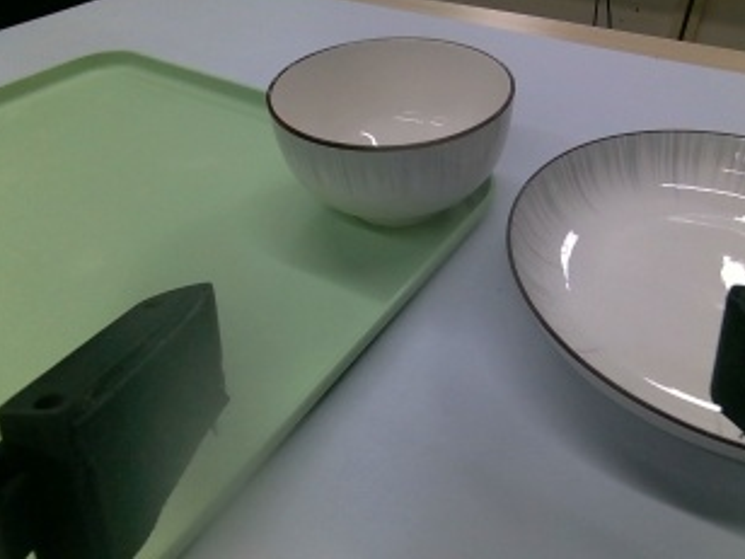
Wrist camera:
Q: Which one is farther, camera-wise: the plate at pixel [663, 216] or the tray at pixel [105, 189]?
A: The tray is the farther one.
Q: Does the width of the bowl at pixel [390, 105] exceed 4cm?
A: yep
